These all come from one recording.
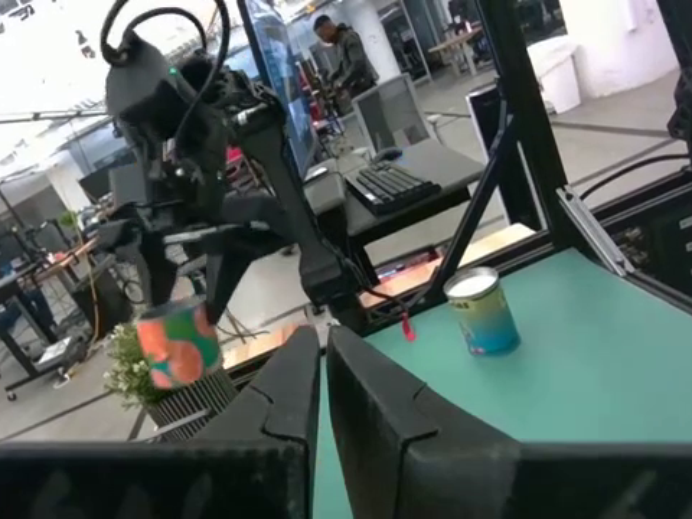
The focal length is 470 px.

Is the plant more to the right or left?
left
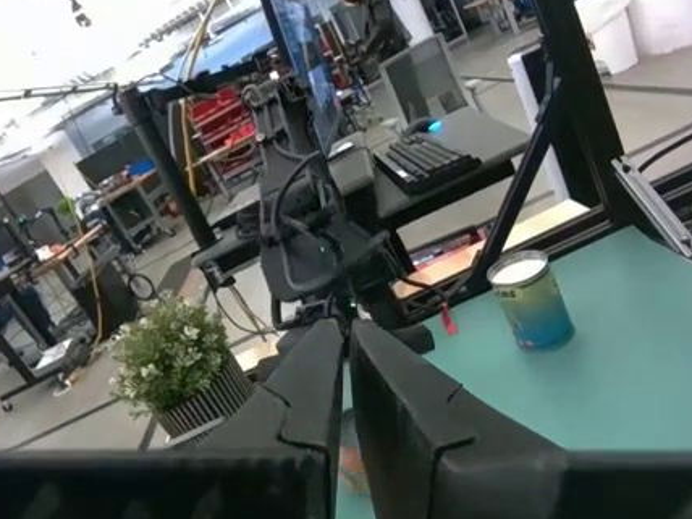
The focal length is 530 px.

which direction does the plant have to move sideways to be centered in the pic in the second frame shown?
right
